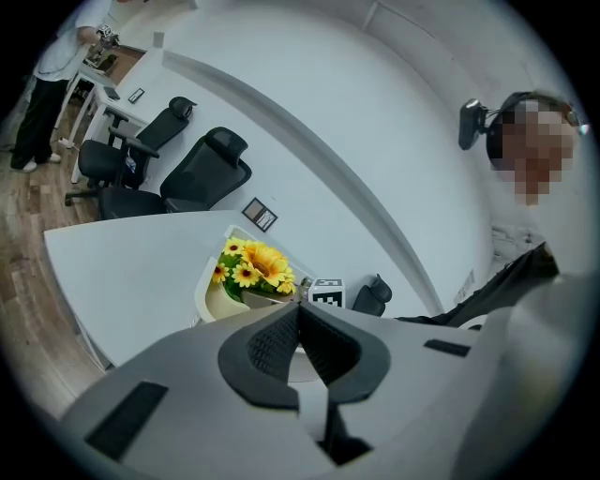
The surface at (188,222) and the surface at (377,204): how much farther off is the second one? I need it in millimetres.
536 mm
The surface at (388,142) and the surface at (385,242): how much farther off is the second one? I need it in millimetres.
290 mm
Where along the depth axis is the surface at (270,184), counting from the camera? I need it in millimetres.
962 mm
How far back from the lens is the surface at (247,218)? I need it in millimetres.
968 mm
